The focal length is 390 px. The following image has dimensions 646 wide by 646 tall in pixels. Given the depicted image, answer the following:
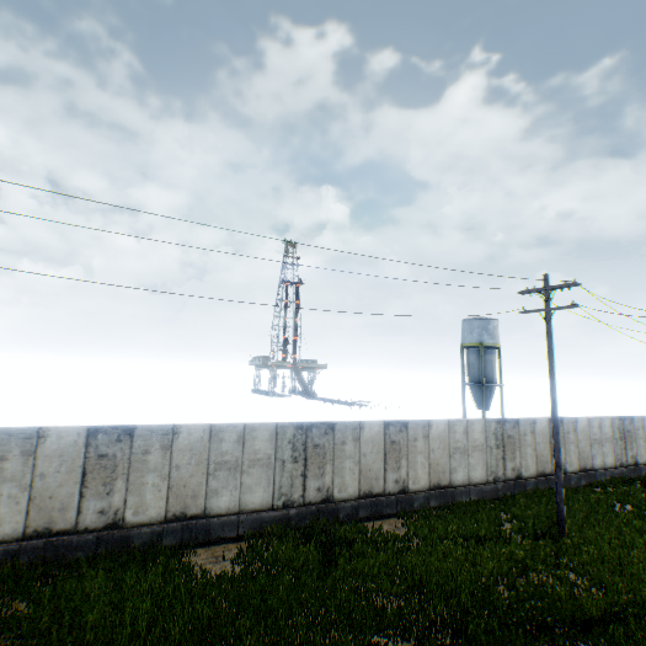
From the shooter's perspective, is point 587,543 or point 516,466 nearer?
point 587,543

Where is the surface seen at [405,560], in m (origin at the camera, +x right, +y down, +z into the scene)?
(2.43, 7.18, 12.50)

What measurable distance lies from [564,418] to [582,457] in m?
2.55

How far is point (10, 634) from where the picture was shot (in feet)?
26.8

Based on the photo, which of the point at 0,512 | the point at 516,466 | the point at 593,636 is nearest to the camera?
the point at 593,636

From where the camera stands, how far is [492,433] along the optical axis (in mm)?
20142

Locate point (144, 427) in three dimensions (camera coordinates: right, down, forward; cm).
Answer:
(-567, 334, 1232)

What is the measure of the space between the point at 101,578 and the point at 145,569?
3.71 ft

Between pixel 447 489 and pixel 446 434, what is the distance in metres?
2.30

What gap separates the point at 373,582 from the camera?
37.2ft

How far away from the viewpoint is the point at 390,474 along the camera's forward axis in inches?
664

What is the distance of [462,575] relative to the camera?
11804 mm

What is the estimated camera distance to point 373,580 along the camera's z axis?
11495mm

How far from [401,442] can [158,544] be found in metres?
9.97

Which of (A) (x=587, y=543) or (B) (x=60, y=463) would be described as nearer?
(B) (x=60, y=463)

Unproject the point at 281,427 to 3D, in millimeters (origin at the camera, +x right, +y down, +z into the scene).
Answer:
(-1592, 3869, 14634)

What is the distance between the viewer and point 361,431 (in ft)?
53.6

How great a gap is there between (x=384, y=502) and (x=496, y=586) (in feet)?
17.3

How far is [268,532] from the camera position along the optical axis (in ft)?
47.4

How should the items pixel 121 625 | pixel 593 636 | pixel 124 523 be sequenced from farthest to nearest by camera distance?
pixel 124 523
pixel 593 636
pixel 121 625

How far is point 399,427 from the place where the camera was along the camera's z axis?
17332 millimetres

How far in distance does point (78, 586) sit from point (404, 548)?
371 inches

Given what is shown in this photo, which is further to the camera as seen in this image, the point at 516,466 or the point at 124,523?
the point at 516,466
